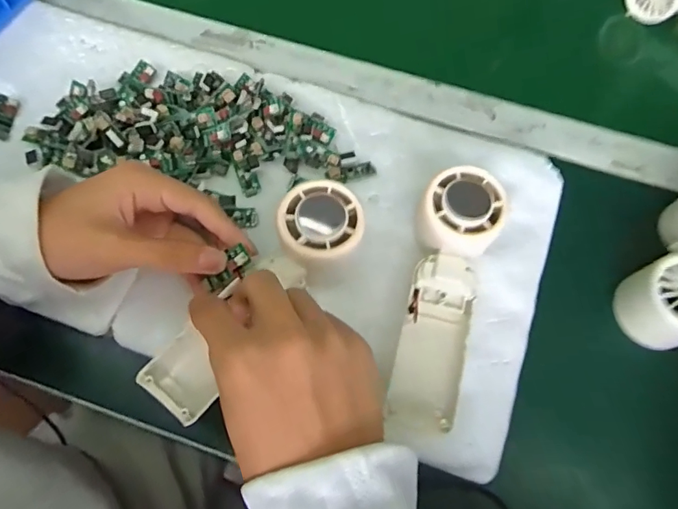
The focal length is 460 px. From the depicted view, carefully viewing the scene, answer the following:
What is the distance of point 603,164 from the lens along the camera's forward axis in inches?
14.62

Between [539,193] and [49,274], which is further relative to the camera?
[539,193]

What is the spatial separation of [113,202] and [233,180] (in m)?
0.098

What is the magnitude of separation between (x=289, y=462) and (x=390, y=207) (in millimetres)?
207

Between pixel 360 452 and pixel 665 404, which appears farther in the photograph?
pixel 665 404

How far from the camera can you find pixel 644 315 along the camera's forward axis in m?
0.297

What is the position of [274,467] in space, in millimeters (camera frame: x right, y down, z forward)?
(-27, 92, 200)

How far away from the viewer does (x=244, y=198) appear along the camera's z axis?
0.355 metres

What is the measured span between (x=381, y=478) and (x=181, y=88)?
12.72 inches

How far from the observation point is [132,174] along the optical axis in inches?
11.53

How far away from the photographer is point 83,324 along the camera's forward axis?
32.3 centimetres

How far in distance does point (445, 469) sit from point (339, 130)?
0.863ft

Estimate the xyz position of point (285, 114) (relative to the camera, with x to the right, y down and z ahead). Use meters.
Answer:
(-0.042, -0.112, 0.372)

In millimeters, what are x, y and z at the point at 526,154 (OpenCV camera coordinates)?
(152, -81, 365)

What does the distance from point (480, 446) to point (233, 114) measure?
0.297 metres

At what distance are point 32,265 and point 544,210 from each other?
343 mm

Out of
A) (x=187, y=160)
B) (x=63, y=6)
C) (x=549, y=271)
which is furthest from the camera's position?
(x=549, y=271)

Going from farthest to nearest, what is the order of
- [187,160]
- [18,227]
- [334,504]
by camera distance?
1. [187,160]
2. [18,227]
3. [334,504]

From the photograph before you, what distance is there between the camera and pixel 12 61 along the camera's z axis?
1.357 ft

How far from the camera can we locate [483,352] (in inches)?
12.23

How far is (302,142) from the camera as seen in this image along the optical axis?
0.356 m

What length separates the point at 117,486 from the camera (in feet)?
1.346
